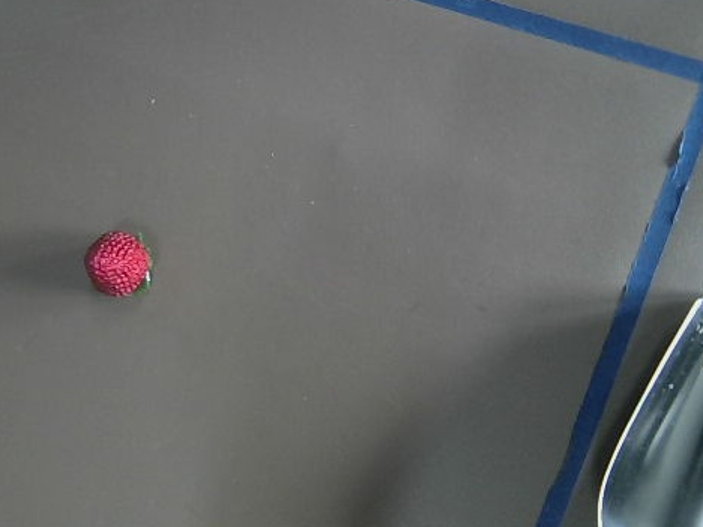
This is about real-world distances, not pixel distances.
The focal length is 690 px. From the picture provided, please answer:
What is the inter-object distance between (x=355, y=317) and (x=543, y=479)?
115mm

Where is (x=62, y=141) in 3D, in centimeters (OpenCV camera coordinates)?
(-15.5, -6.5, 36.4)

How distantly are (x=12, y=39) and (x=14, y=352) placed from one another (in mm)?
171

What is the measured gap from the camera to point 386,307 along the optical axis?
1.120 ft

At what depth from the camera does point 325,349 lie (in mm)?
344

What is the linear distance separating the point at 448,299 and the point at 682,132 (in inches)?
5.18

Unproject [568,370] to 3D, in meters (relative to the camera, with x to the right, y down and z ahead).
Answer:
(0.101, 0.050, 0.331)

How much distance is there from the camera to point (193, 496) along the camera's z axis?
13.63 inches

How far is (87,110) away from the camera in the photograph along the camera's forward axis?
364 mm

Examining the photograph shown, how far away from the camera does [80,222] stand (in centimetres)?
36.1

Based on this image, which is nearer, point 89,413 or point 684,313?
point 684,313

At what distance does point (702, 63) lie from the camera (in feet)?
1.091

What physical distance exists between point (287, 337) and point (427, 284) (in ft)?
0.242

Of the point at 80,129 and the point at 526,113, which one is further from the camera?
the point at 80,129

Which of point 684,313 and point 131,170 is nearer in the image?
point 684,313

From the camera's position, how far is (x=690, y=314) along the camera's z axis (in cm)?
30.7

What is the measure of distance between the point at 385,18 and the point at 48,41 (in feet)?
0.597

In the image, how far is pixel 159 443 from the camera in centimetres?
35.0

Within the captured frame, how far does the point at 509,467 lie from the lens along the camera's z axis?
33.2 centimetres

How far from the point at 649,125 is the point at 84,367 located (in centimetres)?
30.3

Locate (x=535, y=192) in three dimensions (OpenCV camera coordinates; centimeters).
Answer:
(8.7, -3.4, 33.7)
